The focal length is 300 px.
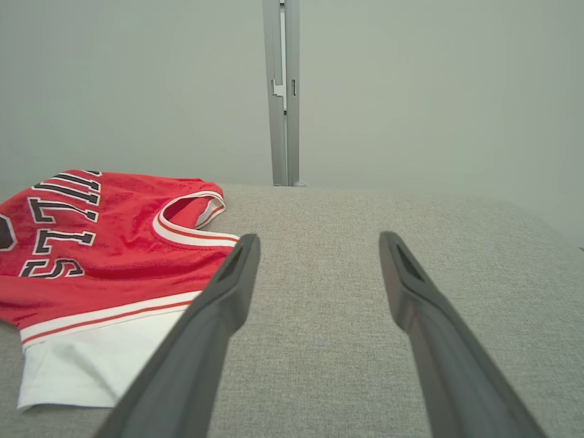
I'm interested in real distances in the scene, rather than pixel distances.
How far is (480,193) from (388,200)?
0.51m

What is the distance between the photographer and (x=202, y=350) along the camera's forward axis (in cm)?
6.8

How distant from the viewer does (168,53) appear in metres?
0.70

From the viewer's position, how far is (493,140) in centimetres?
72.5

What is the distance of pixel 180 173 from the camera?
2.773 feet

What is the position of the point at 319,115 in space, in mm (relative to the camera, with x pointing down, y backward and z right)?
(-263, -752, 69)

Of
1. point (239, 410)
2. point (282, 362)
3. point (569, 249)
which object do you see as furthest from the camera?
point (569, 249)

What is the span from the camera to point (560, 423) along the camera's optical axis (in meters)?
0.18

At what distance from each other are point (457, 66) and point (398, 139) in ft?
0.67

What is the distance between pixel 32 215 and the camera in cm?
29.5

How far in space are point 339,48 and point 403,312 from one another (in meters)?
0.73

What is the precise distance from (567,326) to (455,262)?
109 mm

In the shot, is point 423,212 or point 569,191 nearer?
point 423,212

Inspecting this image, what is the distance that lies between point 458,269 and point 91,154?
0.93 meters

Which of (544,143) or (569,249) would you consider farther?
(544,143)

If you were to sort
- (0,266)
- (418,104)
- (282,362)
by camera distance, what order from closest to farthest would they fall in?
(282,362), (0,266), (418,104)

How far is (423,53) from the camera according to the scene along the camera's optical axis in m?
0.66

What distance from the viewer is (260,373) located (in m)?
0.22

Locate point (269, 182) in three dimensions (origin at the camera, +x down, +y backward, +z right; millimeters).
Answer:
(-101, -839, -62)

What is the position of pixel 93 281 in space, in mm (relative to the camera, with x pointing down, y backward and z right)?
(57, -276, -179)

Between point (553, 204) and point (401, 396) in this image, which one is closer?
point (401, 396)

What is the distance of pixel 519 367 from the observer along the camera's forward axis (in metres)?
0.22

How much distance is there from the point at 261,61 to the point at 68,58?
0.47 metres
